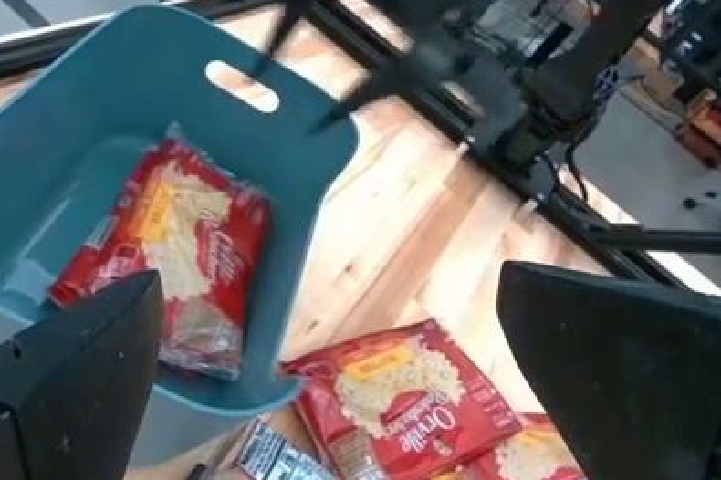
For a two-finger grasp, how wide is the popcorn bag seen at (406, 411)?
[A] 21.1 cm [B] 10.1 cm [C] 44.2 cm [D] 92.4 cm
B
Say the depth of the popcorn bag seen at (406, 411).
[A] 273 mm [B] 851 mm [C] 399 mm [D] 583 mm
C
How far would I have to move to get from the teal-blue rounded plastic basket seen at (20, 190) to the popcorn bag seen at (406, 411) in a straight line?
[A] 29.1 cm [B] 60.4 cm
A
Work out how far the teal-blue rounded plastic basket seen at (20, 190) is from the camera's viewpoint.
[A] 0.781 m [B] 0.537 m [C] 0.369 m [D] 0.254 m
C
